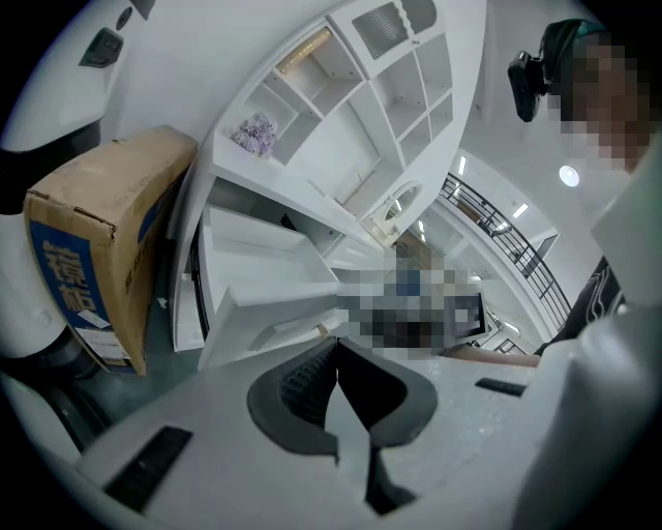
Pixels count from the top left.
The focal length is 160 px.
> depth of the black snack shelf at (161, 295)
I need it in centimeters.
I can't spot any black snack shelf.
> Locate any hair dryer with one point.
No hair dryer in view, so I can't say.
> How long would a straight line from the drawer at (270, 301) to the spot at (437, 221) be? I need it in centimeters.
~510.7 cm.
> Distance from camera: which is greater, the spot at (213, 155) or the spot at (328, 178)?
The spot at (328, 178).
